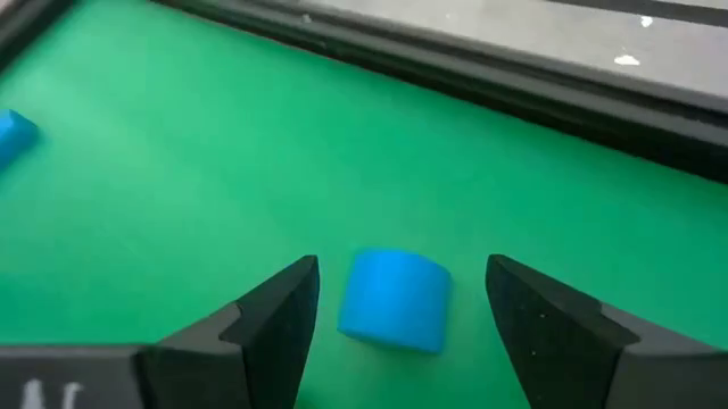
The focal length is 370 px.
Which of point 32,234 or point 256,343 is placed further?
point 32,234

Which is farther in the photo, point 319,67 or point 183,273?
point 319,67

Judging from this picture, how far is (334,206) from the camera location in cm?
16.7

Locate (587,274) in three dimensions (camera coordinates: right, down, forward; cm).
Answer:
(7.6, 2.3, 12.5)

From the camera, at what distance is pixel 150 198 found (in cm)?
20.5

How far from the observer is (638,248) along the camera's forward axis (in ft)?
0.407

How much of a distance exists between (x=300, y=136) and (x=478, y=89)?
0.090 metres

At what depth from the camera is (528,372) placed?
82 mm

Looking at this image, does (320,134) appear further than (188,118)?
No

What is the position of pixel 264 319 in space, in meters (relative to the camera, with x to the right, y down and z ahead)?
(-0.018, 0.020, 0.066)

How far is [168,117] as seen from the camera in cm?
23.4

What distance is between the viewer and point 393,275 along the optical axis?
11.9cm

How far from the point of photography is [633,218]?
12.9cm

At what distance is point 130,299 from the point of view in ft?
0.584

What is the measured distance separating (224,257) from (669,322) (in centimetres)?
17.2

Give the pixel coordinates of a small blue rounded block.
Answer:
(395, 298)

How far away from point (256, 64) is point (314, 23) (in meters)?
0.048

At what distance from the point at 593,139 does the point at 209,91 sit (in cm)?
21.5
